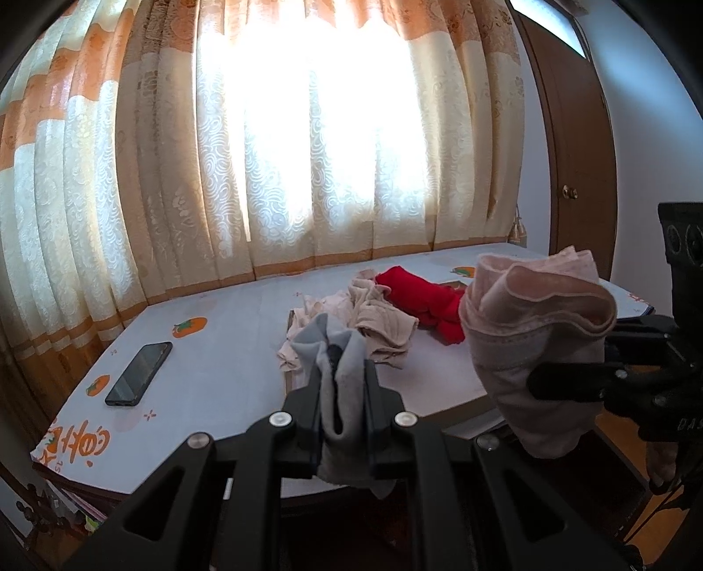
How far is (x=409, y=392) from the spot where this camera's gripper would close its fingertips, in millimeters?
157

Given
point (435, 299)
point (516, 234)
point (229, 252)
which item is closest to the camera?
point (435, 299)

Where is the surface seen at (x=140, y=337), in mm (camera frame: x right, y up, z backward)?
(-421, -77, -437)

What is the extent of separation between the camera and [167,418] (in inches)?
9.49

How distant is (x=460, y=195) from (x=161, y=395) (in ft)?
2.60

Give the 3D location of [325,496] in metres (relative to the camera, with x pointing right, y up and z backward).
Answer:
(-0.014, -0.151, -0.167)

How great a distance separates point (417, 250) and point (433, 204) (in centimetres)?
13.8

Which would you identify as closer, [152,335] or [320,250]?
[152,335]

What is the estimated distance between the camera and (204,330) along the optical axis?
0.44m

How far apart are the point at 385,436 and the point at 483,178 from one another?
796mm

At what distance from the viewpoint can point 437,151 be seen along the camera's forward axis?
59.4 cm

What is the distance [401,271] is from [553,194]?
3.171ft

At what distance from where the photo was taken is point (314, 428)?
74mm

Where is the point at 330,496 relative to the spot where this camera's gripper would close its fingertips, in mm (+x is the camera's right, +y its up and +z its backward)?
(-10, -117, -37)

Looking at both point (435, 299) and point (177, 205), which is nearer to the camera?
point (435, 299)

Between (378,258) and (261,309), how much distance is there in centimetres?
35.0

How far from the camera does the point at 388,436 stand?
0.235ft

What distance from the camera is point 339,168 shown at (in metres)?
0.59

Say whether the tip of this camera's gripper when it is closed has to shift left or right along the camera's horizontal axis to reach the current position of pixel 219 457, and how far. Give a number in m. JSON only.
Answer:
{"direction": "left", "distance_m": 0.037}

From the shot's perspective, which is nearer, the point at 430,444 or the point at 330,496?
the point at 430,444

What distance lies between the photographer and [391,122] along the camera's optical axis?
0.56 m

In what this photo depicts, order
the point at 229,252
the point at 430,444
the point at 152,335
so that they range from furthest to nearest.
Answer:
the point at 229,252 > the point at 152,335 > the point at 430,444

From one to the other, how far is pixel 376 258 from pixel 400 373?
1.501 ft

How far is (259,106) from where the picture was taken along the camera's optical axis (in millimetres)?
473

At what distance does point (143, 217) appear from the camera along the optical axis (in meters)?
0.52

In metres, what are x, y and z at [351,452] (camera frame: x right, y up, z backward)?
(0.003, -0.054, -0.085)

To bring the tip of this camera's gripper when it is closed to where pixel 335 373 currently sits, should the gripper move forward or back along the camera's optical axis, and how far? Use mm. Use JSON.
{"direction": "back", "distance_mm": 27}
